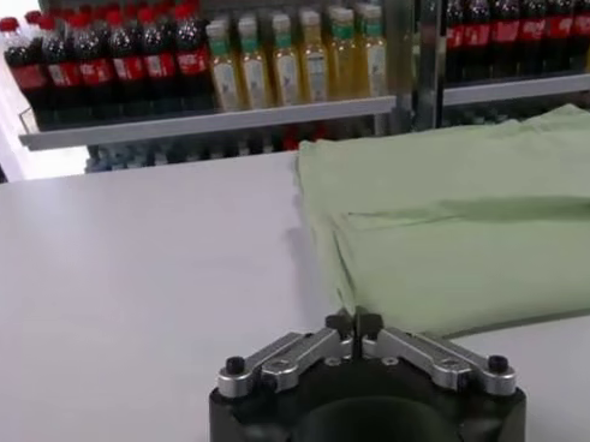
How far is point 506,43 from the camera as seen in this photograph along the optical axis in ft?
2.827

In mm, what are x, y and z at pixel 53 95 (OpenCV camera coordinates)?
(-517, -270, 899)

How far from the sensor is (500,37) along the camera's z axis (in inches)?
33.52

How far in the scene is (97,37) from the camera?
2.783 feet

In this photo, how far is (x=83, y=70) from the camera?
85.7cm

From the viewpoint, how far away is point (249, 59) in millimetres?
862

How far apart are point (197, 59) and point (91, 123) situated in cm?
27.7

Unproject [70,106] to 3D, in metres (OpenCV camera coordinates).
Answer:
(-0.483, -0.248, 0.901)

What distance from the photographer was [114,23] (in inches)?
32.99

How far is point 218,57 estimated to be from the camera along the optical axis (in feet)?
2.827

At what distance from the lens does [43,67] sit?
0.855m

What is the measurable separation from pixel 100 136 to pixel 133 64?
16.9 centimetres

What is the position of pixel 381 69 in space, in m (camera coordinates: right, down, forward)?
(0.196, -0.342, 0.875)

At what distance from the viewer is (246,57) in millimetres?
866
